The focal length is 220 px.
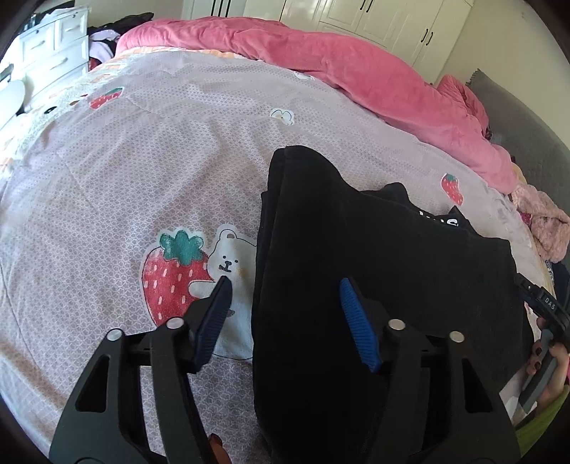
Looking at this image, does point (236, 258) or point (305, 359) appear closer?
point (305, 359)

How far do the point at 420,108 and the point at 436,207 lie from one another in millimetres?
242

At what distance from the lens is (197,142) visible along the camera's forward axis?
188mm

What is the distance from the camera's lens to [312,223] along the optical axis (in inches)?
5.50

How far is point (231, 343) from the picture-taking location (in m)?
0.110

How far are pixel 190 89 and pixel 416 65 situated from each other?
111.13 inches

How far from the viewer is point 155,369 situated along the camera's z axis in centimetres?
4.8

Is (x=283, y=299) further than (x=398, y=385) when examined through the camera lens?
Yes

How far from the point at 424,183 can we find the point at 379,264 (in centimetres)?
21.7

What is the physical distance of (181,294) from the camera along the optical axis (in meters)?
0.117

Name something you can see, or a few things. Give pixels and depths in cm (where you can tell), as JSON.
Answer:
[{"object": "rolled pink duvet", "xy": [356, 71], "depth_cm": 36.8}, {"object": "grey headboard", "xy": [527, 142]}, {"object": "lilac bedspread", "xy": [142, 160], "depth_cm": 16.0}, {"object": "black garment", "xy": [392, 268], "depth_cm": 14.5}]

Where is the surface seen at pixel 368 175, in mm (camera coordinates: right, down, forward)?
(98, -61, 237)

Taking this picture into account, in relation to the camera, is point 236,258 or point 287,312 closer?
point 287,312

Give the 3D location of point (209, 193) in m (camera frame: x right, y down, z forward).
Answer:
(-0.059, -0.027, 0.164)

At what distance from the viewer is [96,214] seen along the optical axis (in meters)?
0.122

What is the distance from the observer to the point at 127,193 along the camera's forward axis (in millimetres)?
140

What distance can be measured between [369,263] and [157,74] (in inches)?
16.53

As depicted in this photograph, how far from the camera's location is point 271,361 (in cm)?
9.2
